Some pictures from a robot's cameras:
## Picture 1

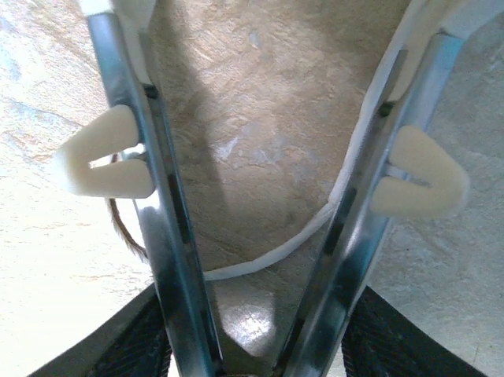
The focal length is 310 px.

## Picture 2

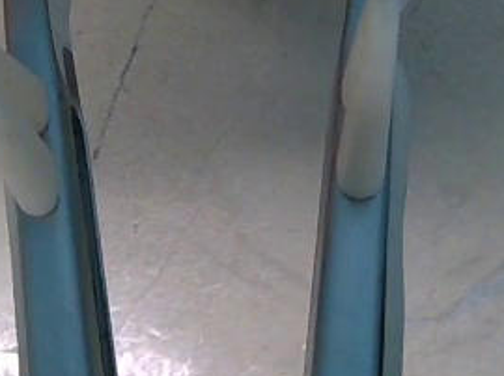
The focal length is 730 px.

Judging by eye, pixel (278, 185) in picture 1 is 9.1 centimetres from the camera.
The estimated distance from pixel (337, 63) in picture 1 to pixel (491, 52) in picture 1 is 4.2 centimetres.
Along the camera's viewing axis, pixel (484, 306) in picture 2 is 21.5 centimetres out.
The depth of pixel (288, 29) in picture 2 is 18.9 centimetres.
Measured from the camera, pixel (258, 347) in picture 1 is 10.1 centimetres away.
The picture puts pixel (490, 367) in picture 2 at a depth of 21.9 centimetres.
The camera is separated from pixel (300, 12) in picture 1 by 8.2 centimetres.
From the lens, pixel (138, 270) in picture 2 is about 18.9 centimetres away.
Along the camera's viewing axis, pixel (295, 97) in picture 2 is 19.2 centimetres out.
